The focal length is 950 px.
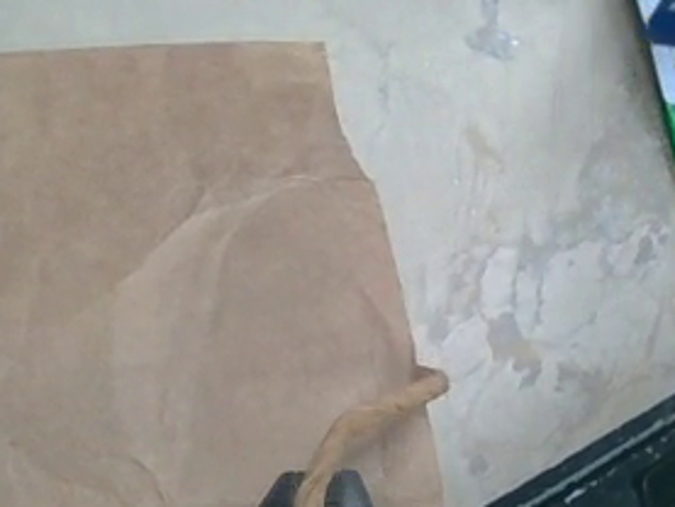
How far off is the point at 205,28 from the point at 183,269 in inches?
11.36

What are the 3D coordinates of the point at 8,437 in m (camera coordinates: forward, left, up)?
(0.190, 0.066, -0.037)

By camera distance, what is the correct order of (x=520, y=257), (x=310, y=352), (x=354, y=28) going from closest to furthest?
(x=310, y=352) → (x=354, y=28) → (x=520, y=257)

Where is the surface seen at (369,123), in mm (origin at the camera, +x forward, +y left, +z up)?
(506, -17, 68)

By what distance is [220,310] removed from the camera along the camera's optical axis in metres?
0.197

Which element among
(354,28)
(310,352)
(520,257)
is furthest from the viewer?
(520,257)

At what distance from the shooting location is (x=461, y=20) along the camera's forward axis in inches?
21.33

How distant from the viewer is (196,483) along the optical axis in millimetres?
184

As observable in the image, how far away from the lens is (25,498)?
185mm

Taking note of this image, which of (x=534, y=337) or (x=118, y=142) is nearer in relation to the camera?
(x=118, y=142)

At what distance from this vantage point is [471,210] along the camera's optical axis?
0.535 meters

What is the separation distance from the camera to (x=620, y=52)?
0.601 m

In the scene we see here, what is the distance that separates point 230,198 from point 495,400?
360mm

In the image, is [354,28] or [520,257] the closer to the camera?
[354,28]

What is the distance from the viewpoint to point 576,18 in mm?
585

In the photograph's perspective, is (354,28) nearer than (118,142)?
No

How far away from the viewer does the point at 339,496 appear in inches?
5.00

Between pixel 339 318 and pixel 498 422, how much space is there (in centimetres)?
36.0

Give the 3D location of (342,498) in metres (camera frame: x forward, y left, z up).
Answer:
(0.126, -0.001, -0.033)

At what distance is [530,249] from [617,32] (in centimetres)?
15.8

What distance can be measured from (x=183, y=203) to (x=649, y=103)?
476 mm

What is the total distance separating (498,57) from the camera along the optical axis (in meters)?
0.552

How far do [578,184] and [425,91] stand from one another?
12.0cm
